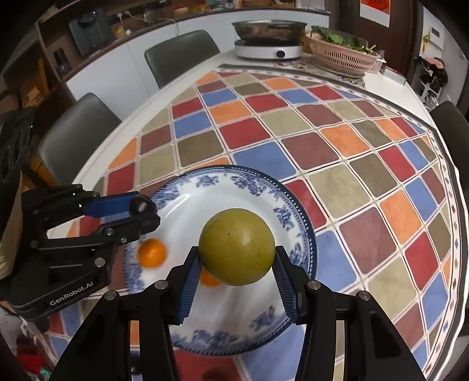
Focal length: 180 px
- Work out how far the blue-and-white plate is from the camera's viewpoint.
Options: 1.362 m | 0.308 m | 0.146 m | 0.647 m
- 0.146 m
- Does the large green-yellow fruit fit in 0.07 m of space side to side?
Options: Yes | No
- Yes
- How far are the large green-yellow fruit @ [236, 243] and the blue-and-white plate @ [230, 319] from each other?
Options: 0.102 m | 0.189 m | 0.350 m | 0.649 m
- 0.102 m
